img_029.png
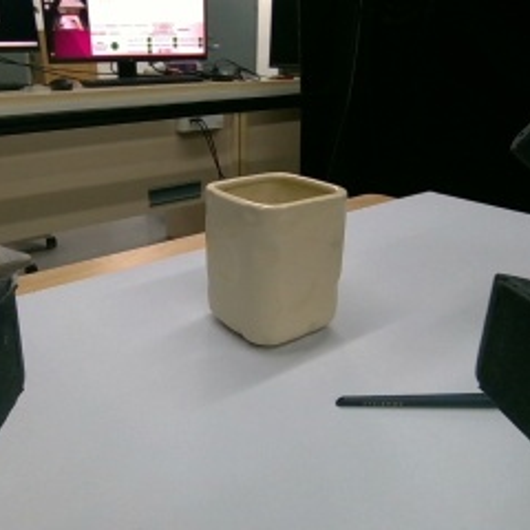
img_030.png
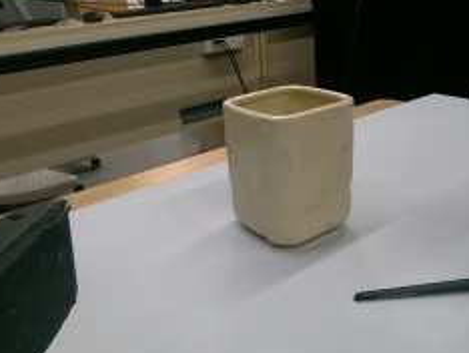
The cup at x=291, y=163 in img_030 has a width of 0.095 m.
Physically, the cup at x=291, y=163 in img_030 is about 0.136 m in length.
